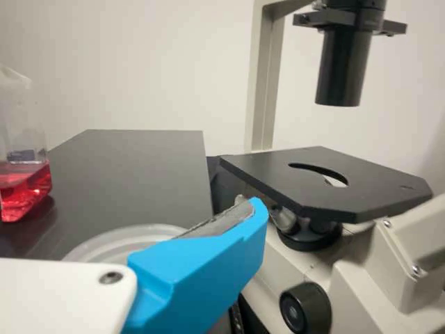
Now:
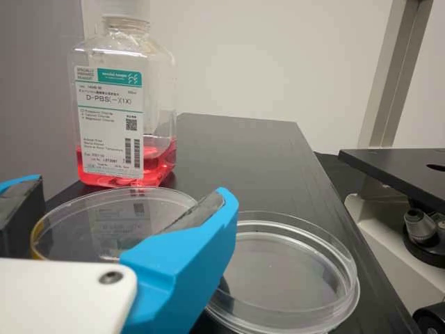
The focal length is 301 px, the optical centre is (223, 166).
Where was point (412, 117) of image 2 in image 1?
[315, 116]
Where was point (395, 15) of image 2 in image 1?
[256, 34]
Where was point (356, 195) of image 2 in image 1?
[241, 195]
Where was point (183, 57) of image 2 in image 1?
[94, 69]
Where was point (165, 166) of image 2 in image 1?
[36, 191]
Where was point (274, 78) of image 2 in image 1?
[189, 87]
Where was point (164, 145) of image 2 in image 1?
[29, 171]
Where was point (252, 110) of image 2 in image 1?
[172, 119]
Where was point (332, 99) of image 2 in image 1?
[244, 104]
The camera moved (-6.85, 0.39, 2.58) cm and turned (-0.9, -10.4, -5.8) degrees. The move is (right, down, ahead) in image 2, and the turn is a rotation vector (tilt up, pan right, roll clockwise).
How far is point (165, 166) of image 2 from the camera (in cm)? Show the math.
Same point in image 1: (36, 191)
Lens distortion: small
Corrected for the turn = (36, 191) rotated by (0.9, 10.4, 5.8) degrees = (104, 170)
Shift in x = 104 - 165 = -61 px
Pixels from centre = 104 - 223 = -119 px
Depth = (focal length * move right - pixels from centre * move ahead) / shift = (301 * (-6.85) - (-119) * 2.58) / (-61) = (-2061.85 - (-307.02)) / (-61) = -1754.83 / (-61) = 28.8 cm
